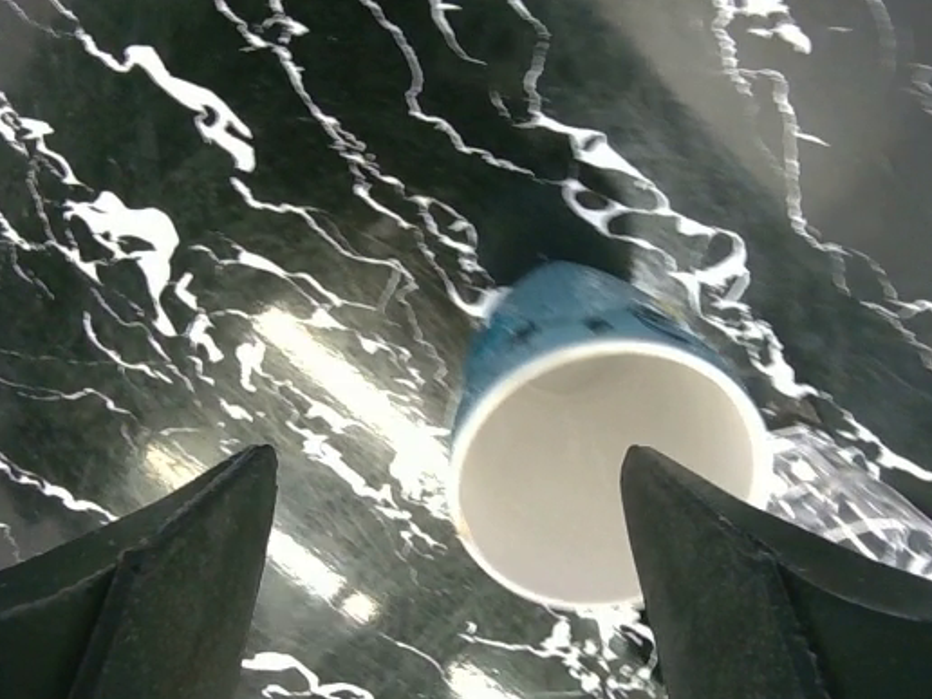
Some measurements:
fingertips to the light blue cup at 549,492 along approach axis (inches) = 1.2
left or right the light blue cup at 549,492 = right
